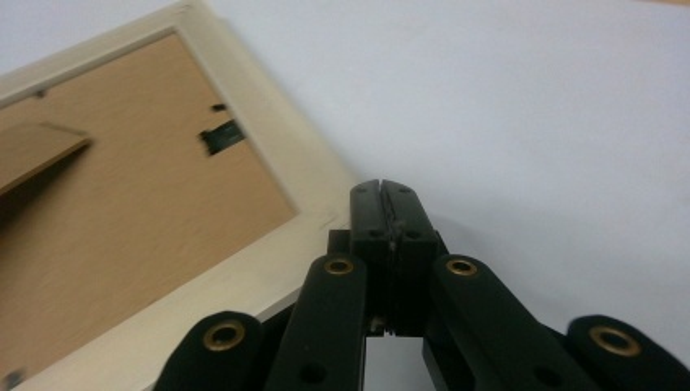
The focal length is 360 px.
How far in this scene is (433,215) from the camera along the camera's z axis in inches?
5.42

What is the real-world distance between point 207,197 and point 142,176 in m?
0.040

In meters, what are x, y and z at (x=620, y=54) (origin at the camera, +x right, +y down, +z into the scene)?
(0.137, -0.069, 0.174)

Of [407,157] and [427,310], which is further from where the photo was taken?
[407,157]

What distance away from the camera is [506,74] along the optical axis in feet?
0.575

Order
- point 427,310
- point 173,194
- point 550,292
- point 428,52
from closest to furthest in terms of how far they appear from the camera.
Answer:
point 427,310 → point 550,292 → point 173,194 → point 428,52

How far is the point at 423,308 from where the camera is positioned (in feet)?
0.256

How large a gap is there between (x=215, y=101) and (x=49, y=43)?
16.4 cm

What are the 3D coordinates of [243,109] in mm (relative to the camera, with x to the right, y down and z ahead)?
(-49, -42, 173)

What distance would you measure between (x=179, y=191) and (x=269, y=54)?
0.103 m

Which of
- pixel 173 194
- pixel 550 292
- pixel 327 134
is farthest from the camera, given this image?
pixel 327 134

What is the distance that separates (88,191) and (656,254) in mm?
226

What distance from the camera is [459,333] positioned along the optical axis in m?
0.059

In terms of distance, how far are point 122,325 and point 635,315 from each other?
0.158 m

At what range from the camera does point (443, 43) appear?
0.194 meters

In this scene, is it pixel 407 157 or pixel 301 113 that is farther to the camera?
pixel 301 113

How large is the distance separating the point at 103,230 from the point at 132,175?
31mm

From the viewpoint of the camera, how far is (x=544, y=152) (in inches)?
5.80

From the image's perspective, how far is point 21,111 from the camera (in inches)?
7.74

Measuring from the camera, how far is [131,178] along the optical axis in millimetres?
159

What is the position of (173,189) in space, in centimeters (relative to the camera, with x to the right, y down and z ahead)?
(-7.2, -0.2, 14.9)

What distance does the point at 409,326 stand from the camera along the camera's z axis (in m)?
0.079
